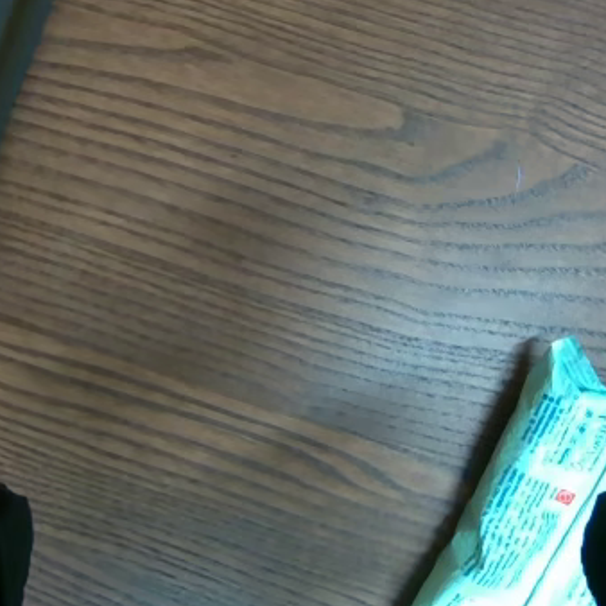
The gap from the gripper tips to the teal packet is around 13 centimetres.
